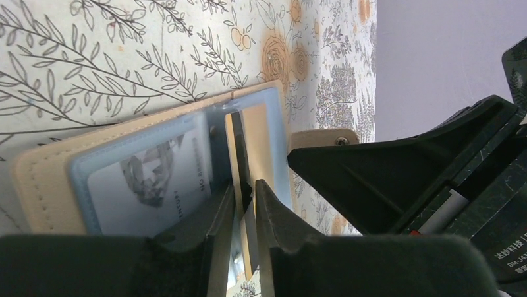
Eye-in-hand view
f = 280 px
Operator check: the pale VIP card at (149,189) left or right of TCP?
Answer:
Pretty sure it's left.
